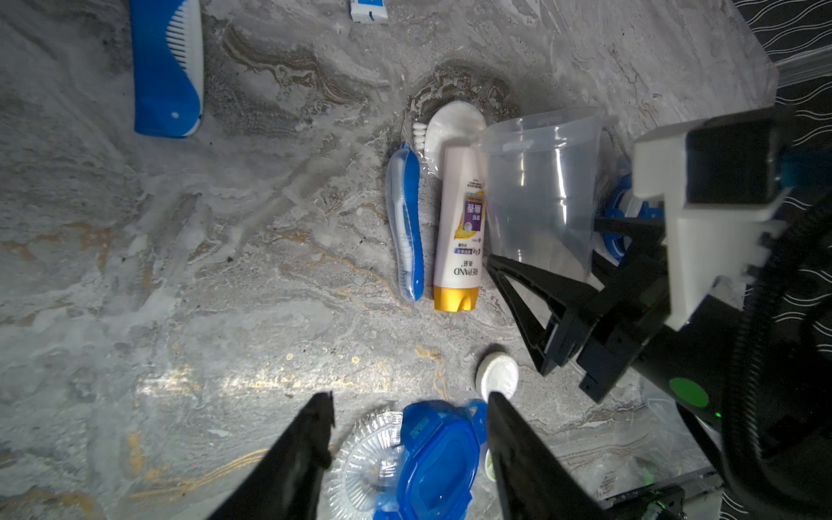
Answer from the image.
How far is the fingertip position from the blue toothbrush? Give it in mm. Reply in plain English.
approx 132 millimetres
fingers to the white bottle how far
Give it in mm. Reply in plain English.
Around 146 millimetres to the white bottle.
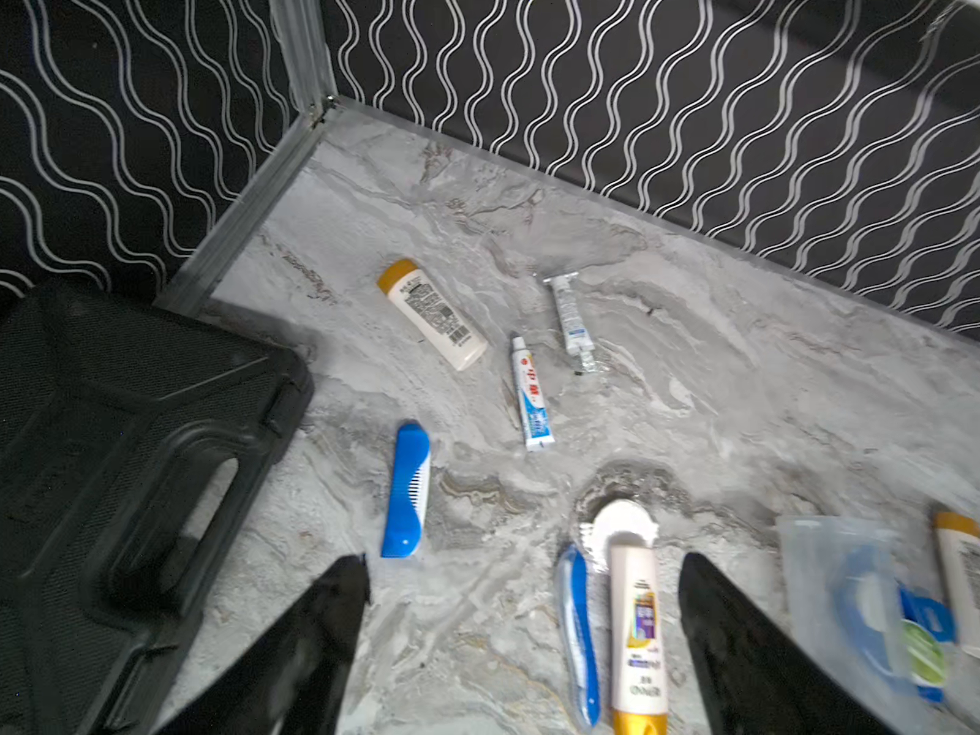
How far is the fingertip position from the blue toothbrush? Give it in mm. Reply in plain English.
approx 277 millimetres
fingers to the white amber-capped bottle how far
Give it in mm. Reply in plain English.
Around 283 millimetres to the white amber-capped bottle.
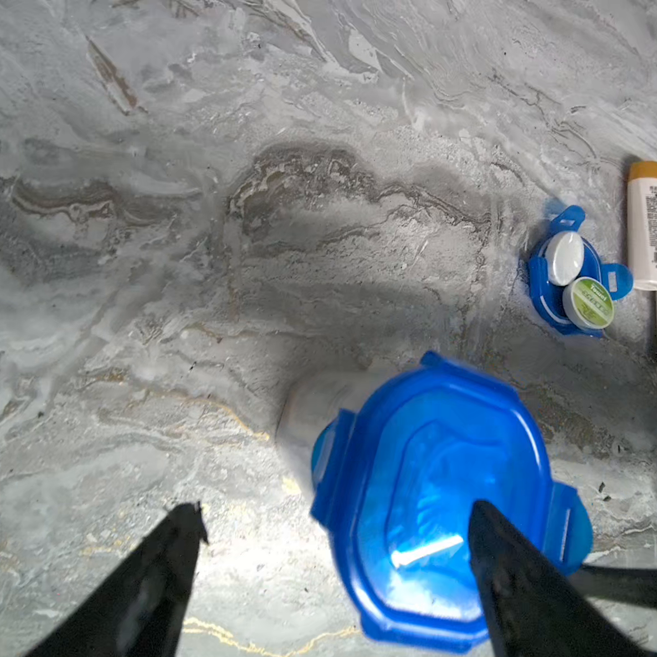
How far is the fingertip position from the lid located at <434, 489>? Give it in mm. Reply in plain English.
approx 40 millimetres
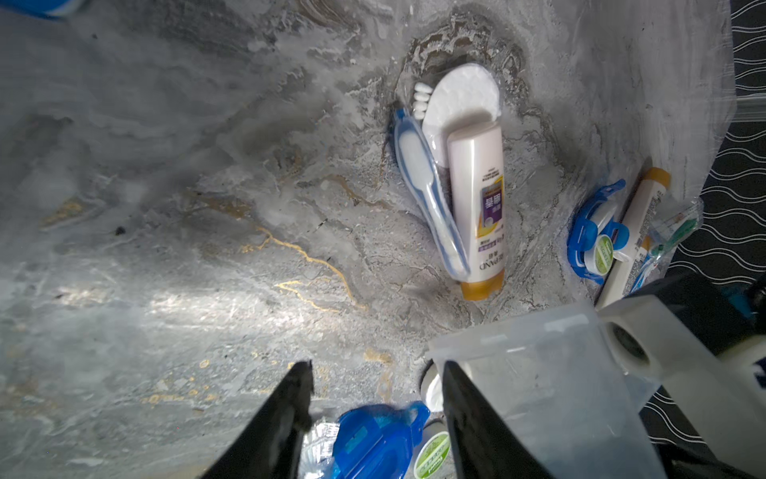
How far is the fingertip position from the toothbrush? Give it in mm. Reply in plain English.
approx 104 millimetres
